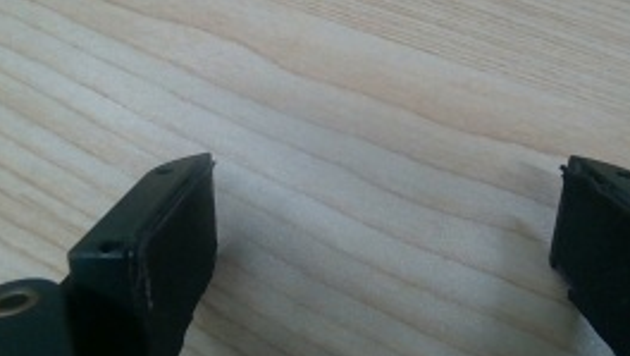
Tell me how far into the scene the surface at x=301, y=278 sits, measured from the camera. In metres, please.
0.106
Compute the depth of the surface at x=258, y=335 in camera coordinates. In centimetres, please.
10.1
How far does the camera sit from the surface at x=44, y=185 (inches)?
4.6
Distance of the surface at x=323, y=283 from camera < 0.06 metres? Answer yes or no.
no
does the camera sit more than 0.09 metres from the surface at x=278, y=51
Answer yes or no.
yes
